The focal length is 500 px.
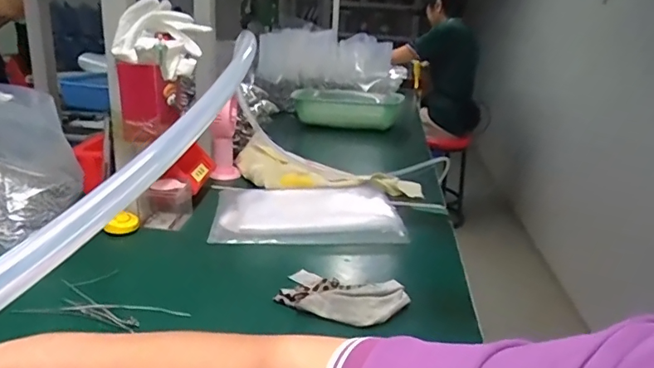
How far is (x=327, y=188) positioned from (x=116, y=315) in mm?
377

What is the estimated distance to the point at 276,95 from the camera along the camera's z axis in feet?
4.764

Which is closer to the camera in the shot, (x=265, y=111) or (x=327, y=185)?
(x=327, y=185)

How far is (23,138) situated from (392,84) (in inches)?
60.40

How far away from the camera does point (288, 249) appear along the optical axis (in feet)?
2.074

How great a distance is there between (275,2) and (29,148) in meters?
2.397

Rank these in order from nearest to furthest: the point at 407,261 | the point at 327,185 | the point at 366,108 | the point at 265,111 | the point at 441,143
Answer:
the point at 407,261 < the point at 327,185 < the point at 265,111 < the point at 366,108 < the point at 441,143

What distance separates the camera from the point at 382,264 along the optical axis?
631 millimetres

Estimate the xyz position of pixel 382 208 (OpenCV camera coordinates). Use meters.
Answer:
(0.081, 0.036, 0.728)

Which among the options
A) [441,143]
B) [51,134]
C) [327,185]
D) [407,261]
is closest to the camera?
[51,134]

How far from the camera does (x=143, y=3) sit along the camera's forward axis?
1.931 feet

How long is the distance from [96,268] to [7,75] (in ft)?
4.153

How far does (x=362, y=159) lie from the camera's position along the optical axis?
1347 mm

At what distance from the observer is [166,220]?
2.236ft

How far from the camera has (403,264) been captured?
63.6 cm

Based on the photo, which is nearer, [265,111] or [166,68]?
[166,68]

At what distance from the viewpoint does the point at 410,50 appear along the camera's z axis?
2.428 metres

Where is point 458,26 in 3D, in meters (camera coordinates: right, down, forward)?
(0.619, -0.740, 2.332)

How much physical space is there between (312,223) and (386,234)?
101 millimetres

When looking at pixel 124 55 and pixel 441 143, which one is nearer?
pixel 124 55

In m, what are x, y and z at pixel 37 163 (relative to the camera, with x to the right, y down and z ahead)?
(-0.350, -0.025, 0.600)

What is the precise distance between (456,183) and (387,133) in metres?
1.377

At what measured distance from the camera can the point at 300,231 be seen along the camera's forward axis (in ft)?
2.166
